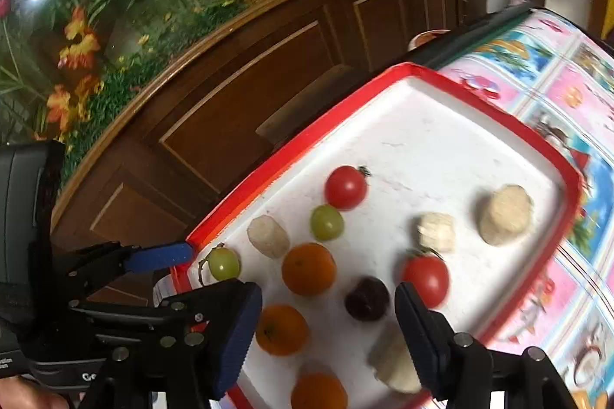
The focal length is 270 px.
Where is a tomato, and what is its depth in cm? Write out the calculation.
Location: (345, 186)
Edge pixels: (343, 210), (349, 166)
Apparent size = sqrt((349 - 343)^2 + (210 - 166)^2) = 44 px
Physical size ≈ 3.2 cm
Distance = focal length * physical size / apparent size = 270 * 3.2 / 44 = 19.6 cm
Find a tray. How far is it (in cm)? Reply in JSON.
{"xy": [434, 146], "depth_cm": 20.5}
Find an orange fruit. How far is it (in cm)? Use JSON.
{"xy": [319, 395], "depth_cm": 12.9}
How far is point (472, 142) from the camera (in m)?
0.20
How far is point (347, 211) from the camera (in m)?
0.20
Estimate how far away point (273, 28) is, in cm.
67.1
